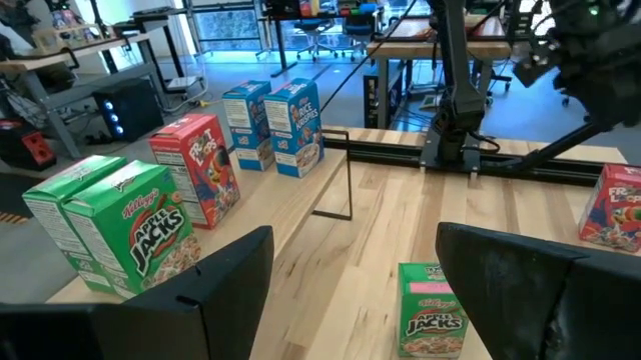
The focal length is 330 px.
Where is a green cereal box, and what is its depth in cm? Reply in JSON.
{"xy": [127, 215], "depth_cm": 25.6}
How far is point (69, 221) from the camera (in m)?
0.26
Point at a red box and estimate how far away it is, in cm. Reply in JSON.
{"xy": [187, 144], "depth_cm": 34.2}
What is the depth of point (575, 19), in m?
0.37
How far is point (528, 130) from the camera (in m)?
2.62
